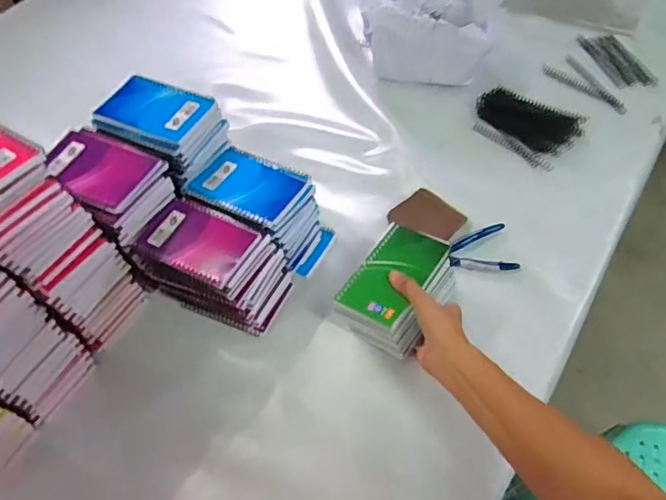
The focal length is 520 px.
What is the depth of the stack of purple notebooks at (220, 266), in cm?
66.7
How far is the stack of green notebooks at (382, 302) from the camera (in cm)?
64.3
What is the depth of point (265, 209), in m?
0.657
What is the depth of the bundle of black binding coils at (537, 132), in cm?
85.7
